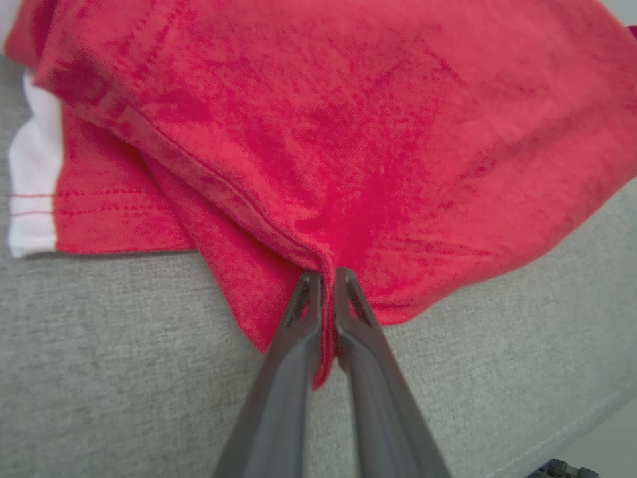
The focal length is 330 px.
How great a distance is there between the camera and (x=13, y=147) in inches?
4.12

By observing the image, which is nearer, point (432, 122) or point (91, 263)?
point (91, 263)

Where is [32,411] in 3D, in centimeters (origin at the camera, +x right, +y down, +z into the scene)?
(-7.8, 4.7, 8.7)

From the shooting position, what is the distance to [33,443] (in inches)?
3.32

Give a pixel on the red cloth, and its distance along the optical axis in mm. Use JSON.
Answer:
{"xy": [363, 133], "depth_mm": 125}

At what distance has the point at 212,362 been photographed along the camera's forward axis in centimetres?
10.7

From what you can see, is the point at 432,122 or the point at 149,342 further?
the point at 432,122

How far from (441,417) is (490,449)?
2.8cm

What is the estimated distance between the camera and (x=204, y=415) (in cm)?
10.1

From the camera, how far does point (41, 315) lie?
95 millimetres

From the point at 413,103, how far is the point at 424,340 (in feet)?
0.314

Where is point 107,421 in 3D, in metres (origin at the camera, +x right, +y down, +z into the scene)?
(-0.061, 0.053, 0.092)

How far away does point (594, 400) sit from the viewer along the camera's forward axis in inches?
5.90

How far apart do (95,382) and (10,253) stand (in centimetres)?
4.6

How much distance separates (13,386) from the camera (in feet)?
0.285

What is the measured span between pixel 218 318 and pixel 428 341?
82mm

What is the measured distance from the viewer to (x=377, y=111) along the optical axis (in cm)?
12.5

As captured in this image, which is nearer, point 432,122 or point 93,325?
point 93,325
